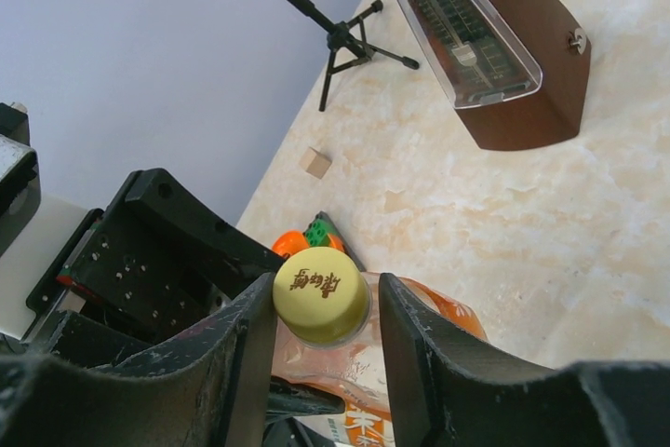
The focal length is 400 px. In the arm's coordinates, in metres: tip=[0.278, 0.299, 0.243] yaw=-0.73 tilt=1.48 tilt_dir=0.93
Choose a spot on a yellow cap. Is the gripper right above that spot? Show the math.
Yellow cap: pixel (322, 293)
Where the gripper would land: (553, 377)
Gap right in the picture ~ 0.013 m (as if seen from straight overhead; perspective puts the point's pixel left of the landing spot)
Gap up in the picture ~ -0.013 m (as if seen from straight overhead; perspective puts the point's pixel above the landing spot)
Picture right, in the arm's axes = (cos(yaw), sin(yaw)) = (cos(-0.73), sin(-0.73)) = (0.745, -0.667)
Picture up, in the arm's axes = (-sin(yaw), cos(yaw)) = (0.667, 0.745)
Move = gap right * picture right + gap up * picture up = 0.013 * (0.745, -0.667) + (-0.013) * (0.667, 0.745) = (0.001, -0.018) m
Goal = tip + move = (0.278, 0.299) + (0.001, -0.018) = (0.279, 0.281) m
Distance to move = sqrt(0.001**2 + (-0.018)**2) = 0.018 m
Lined up (within 0.02 m)? 0.018 < 0.02, so yes
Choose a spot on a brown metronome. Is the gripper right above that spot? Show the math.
Brown metronome: pixel (503, 75)
Where the gripper would land: (553, 377)
Gap right in the picture ~ 0.052 m (as if seen from straight overhead; perspective puts the point's pixel left of the landing spot)
Gap up in the picture ~ 0.201 m
Picture right, in the arm's axes = (cos(yaw), sin(yaw)) = (cos(-0.73), sin(-0.73)) = (0.745, -0.667)
Picture up, in the arm's axes = (-sin(yaw), cos(yaw)) = (0.667, 0.745)
Move = gap right * picture right + gap up * picture up = 0.052 * (0.745, -0.667) + 0.201 * (0.667, 0.745) = (0.173, 0.115) m
Goal = tip + move = (0.278, 0.299) + (0.173, 0.115) = (0.451, 0.414) m
Distance to move = sqrt(0.173**2 + 0.115**2) = 0.208 m
Lined up (within 0.02 m)? 0.208 >= 0.02, so no
